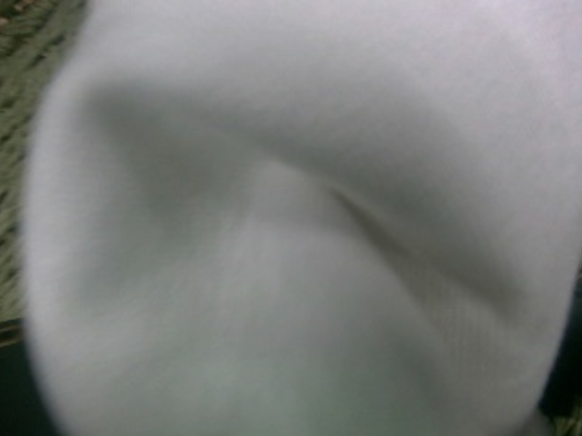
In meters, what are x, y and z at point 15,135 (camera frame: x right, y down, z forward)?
(-0.083, -0.025, 0.115)

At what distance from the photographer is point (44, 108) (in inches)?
4.59

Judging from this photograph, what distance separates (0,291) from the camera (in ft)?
0.345

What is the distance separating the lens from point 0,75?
11.9cm

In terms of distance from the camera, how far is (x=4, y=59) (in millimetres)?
121

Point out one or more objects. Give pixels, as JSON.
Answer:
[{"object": "cloth", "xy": [317, 227]}]

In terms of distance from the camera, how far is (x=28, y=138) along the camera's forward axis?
114mm

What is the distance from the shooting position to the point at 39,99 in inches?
4.61

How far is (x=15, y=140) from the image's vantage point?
0.375 ft

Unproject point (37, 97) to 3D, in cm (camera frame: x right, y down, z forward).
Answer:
(-7.8, -3.7, 11.7)

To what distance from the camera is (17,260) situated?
0.106m
